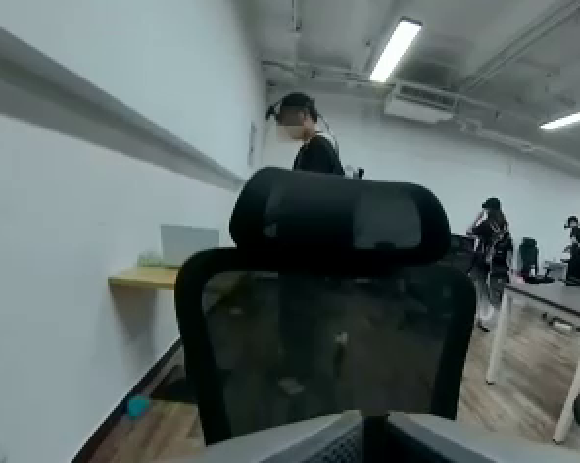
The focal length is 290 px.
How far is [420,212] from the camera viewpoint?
1.504 ft

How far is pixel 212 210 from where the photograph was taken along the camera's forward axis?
284.4 cm

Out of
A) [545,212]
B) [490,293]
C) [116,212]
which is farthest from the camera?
[545,212]

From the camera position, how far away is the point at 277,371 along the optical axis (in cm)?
44.7

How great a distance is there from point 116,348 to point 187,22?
1.764 metres

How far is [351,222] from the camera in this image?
1.554 feet

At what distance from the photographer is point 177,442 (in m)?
1.135

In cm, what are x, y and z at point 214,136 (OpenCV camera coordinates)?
(-60.5, -74.7, 237.3)

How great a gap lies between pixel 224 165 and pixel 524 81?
407.2 cm

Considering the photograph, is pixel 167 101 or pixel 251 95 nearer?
pixel 167 101

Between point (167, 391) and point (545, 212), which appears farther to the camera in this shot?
point (545, 212)

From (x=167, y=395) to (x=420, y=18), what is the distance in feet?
12.724

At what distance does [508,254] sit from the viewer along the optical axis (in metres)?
2.310

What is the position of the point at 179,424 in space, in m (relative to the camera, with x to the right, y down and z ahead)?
(-0.579, 0.895, 1.258)

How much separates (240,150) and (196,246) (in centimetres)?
182.8

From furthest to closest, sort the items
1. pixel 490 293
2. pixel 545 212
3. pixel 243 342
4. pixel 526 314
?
pixel 545 212 → pixel 526 314 → pixel 490 293 → pixel 243 342

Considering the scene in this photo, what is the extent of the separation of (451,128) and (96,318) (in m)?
4.796

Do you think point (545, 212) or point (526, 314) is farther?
point (545, 212)

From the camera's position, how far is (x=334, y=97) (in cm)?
416.4

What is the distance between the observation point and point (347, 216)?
47.6 centimetres

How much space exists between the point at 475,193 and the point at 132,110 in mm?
4539

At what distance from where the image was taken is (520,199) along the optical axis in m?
3.995

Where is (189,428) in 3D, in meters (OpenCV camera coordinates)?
(-0.523, 0.900, 1.232)
